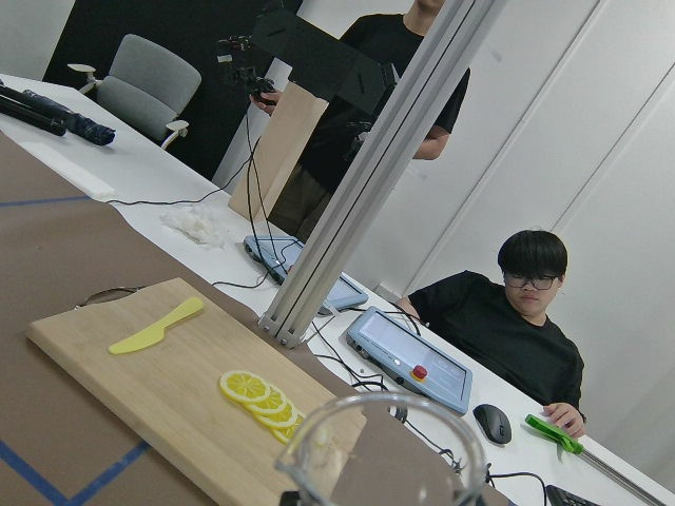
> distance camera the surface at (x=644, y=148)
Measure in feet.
Along the camera's viewing axis, the surface at (x=644, y=148) is 7.3 feet out.
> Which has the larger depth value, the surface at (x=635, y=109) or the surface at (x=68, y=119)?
Comparing the surface at (x=68, y=119) and the surface at (x=635, y=109), the more distant object is the surface at (x=635, y=109).
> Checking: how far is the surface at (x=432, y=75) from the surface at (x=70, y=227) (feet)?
The real-world distance between the surface at (x=432, y=75) and the surface at (x=70, y=227) is approximately 1.8 feet.
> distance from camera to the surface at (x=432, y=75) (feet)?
The surface at (x=432, y=75) sits 1.9 feet from the camera.
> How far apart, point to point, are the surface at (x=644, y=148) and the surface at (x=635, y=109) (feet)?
As the crow flies, the surface at (x=644, y=148) to the surface at (x=635, y=109) is 0.6 feet.
